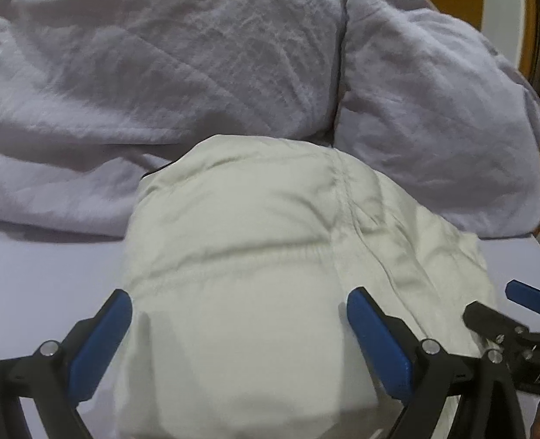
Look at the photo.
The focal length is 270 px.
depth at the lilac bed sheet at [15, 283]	18.9 centimetres.
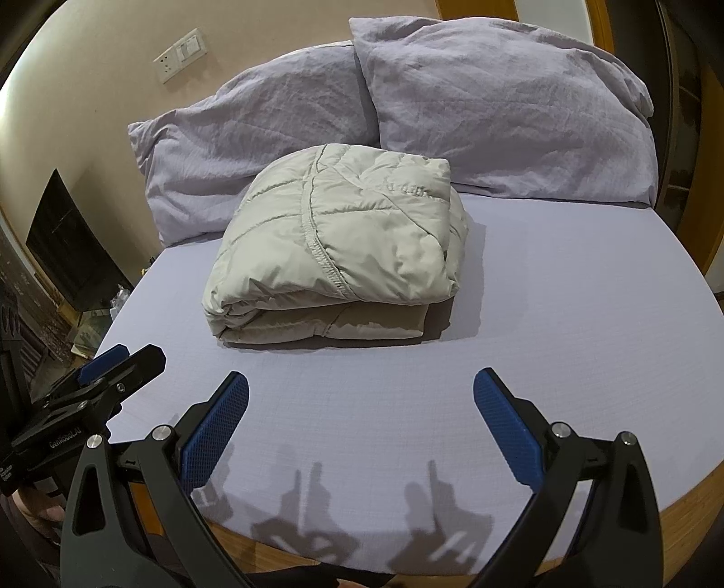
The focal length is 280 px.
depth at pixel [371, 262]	22.9 centimetres.
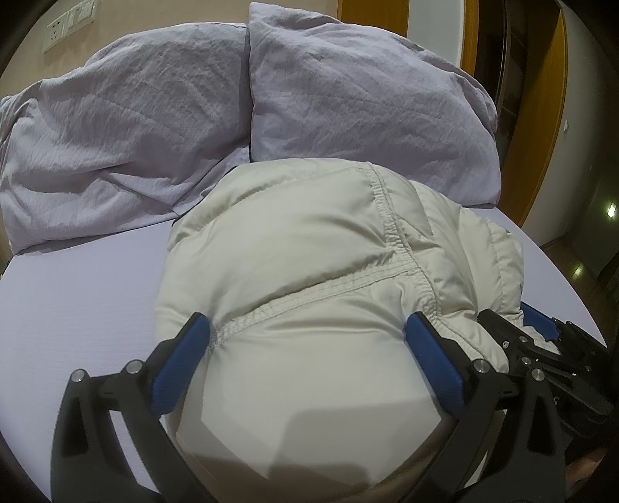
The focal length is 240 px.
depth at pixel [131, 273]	20.3 centimetres.
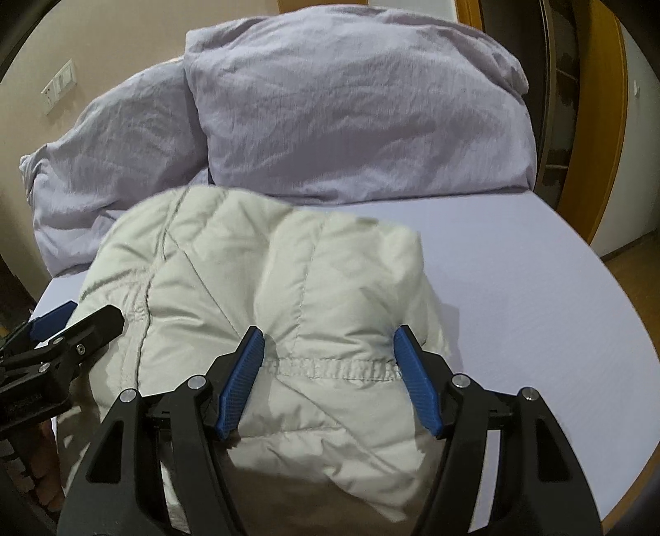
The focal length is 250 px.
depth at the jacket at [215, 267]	12.6 centimetres.
